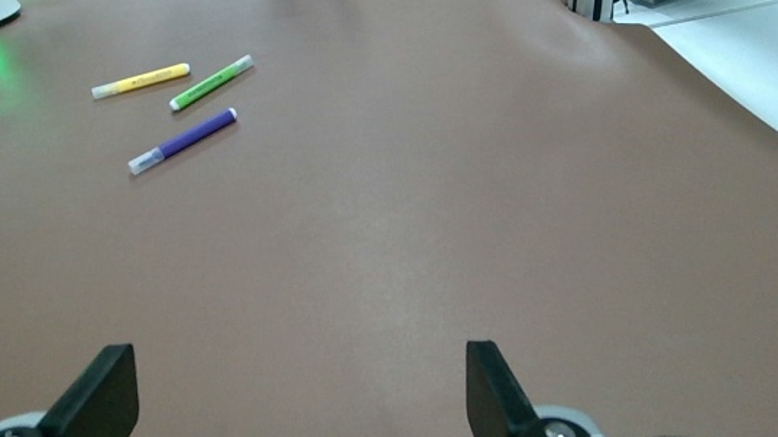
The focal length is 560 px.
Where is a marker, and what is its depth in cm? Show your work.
Location: (169, 148)
Endpoints: (131, 169), (236, 112)
Apparent size = √((236 − 131)² + (169 − 112)²) = 119 px
Physical size ≈ 13.1 cm
Distance = focal length × physical size / apparent size = 560 × 13.1 / 119 = 61.6 cm
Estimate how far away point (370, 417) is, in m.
0.336
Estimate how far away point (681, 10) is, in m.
0.702
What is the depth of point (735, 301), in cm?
35.8
